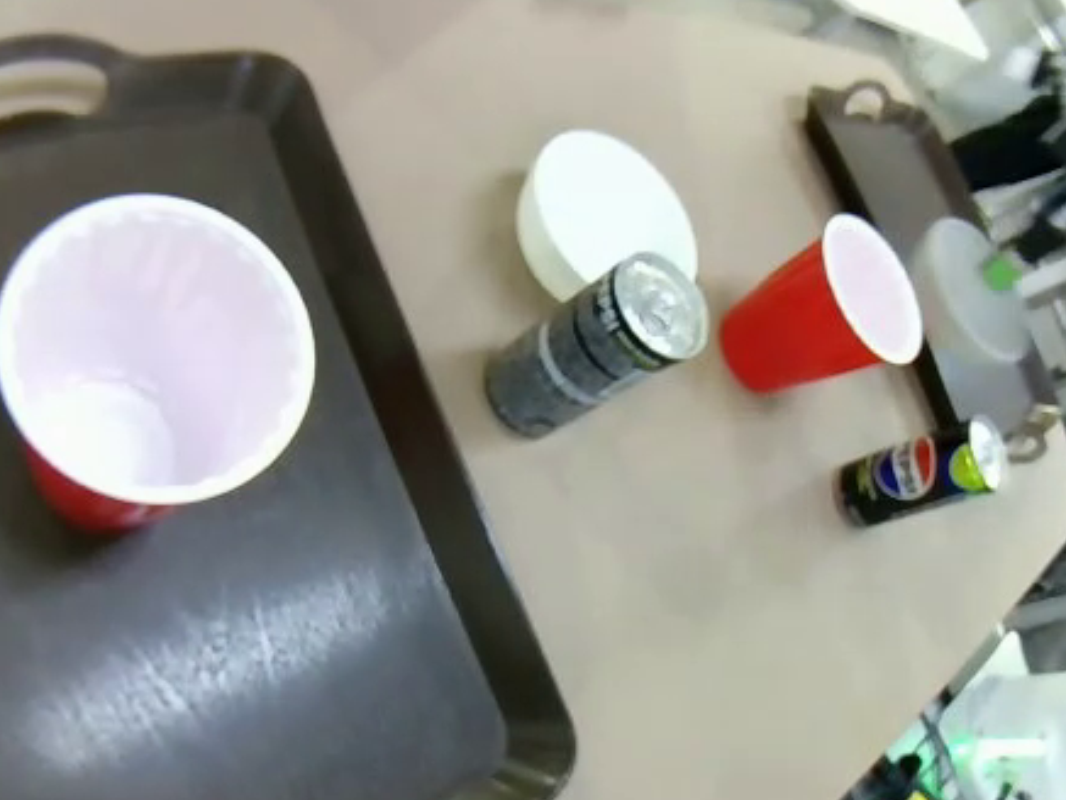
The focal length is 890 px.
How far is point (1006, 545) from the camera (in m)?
0.79
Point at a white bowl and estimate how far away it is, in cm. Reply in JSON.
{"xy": [598, 206], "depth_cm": 46.1}
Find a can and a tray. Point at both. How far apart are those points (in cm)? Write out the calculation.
Can: at (635, 323), depth ≈ 36.1 cm
Tray: at (115, 747), depth ≈ 29.4 cm
Gap in the image plane ≈ 25.8 cm
Depth gap = 36.1 - 29.4 = 6.7 cm
Distance = √(gap in the image plane² + depth gap²) = √(25.8² + 6.7²) = 26.7 cm
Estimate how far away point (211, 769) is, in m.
0.32
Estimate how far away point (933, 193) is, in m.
0.88
